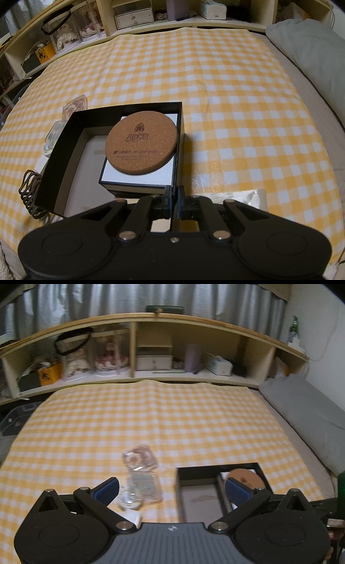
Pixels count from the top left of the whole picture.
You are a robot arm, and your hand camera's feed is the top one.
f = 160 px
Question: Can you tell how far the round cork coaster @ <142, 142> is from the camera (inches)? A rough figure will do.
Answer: 8

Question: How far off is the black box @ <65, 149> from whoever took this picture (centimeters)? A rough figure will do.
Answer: 22

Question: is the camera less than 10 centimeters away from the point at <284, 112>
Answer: nope

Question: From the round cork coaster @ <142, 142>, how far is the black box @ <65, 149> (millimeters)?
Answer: 148

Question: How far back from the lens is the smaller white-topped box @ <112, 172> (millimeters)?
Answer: 186

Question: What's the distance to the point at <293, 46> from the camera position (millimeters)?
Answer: 328

